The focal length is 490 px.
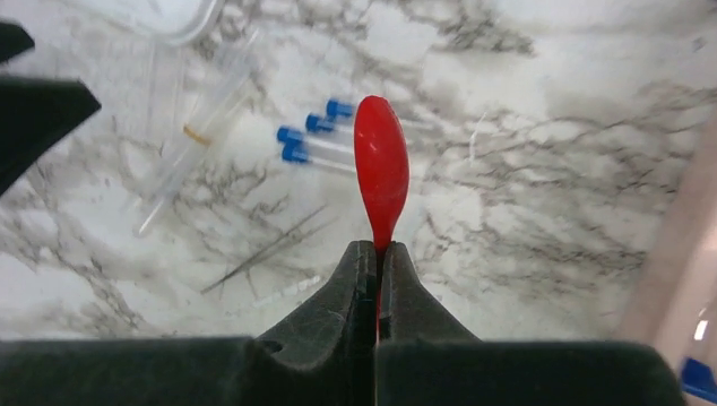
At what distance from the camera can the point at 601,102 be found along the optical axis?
1.027ft

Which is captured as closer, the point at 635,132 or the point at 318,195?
the point at 635,132

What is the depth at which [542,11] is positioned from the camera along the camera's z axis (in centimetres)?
32.4

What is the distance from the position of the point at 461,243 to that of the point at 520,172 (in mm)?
64

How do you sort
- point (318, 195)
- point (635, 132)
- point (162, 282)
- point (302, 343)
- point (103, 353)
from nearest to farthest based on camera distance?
1. point (103, 353)
2. point (302, 343)
3. point (635, 132)
4. point (318, 195)
5. point (162, 282)

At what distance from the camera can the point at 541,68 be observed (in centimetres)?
32.4

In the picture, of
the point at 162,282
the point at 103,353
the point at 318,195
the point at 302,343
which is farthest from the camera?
the point at 162,282

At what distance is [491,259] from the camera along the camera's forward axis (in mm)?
333

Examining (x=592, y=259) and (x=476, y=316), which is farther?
(x=476, y=316)

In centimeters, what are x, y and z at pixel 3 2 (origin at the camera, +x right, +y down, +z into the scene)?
(-31.7, -18.0, 45.9)

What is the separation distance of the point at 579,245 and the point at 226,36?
0.308m

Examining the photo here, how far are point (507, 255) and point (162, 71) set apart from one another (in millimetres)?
308

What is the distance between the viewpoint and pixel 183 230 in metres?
0.402

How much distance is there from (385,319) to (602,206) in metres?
0.273

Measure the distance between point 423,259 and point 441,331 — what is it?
268 millimetres

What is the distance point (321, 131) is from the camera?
0.368 metres

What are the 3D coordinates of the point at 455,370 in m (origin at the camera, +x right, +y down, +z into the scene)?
(0.006, 0.011, 0.032)

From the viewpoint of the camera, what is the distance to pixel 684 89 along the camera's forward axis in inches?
11.73

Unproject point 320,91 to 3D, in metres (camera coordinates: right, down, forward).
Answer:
(-0.028, -0.084, 0.370)

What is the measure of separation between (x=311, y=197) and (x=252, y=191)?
1.91 inches

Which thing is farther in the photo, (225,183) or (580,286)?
(225,183)

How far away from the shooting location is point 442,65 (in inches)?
13.55

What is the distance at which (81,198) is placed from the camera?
0.431m
